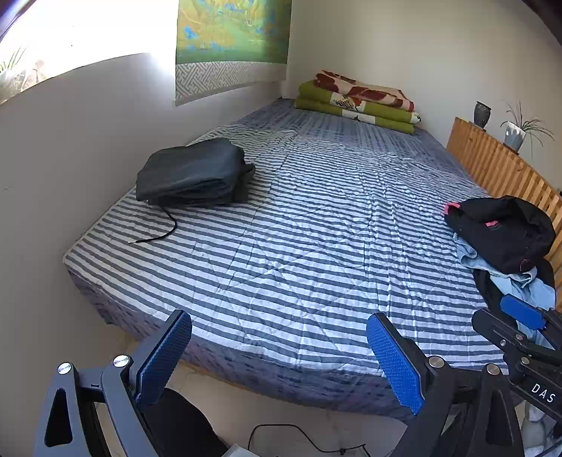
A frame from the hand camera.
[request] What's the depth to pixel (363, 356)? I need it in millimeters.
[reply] 327 millimeters
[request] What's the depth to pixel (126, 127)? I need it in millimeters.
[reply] 577 millimeters
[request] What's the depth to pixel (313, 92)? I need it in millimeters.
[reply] 1689 millimeters
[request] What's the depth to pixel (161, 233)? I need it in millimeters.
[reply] 527 millimeters
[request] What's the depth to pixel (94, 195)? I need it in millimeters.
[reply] 526 millimeters
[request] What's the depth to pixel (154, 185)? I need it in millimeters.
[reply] 535 millimeters
